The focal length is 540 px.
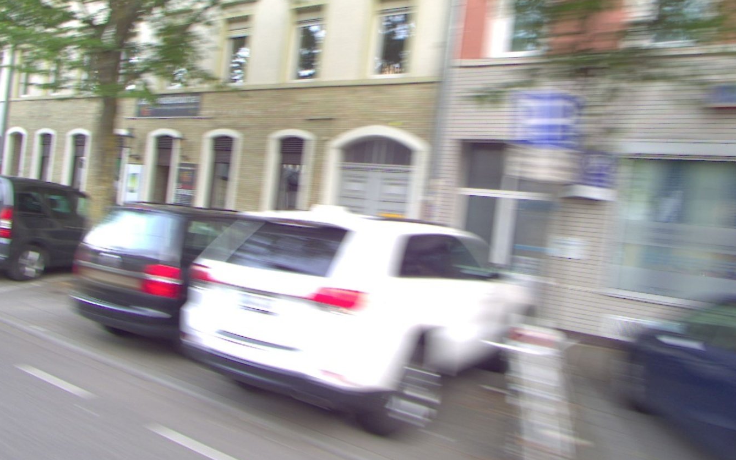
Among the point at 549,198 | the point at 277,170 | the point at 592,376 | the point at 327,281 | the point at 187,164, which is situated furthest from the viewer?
the point at 187,164

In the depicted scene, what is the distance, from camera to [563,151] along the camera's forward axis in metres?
4.11

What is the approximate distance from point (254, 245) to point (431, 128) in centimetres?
778

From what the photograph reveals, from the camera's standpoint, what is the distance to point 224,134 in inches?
589

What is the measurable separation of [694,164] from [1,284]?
11.9 metres

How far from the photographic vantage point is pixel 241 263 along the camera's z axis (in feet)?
14.0

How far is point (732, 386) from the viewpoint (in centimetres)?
391

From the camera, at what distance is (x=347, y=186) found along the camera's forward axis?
12.8 meters

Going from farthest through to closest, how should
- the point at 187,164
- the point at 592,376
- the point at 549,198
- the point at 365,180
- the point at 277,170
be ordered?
the point at 187,164 → the point at 277,170 → the point at 365,180 → the point at 592,376 → the point at 549,198

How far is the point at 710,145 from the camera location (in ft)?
28.3

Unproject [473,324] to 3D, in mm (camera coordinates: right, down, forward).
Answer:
(1069, 927, 5445)

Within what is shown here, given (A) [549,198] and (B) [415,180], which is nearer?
(A) [549,198]

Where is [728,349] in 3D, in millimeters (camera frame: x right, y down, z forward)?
(2766, 885, 4067)

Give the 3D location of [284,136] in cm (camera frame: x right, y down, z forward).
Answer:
(-207, -224, 1374)

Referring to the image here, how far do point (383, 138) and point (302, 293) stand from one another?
8732 millimetres

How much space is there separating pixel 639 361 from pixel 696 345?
1093mm

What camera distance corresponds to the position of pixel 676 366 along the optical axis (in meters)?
4.73

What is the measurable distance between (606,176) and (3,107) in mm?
22821

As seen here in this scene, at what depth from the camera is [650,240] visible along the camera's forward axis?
356 inches

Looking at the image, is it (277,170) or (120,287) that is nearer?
(120,287)

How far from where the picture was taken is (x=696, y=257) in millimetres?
8670

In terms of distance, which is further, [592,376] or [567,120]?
[592,376]

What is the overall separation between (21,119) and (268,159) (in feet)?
42.9
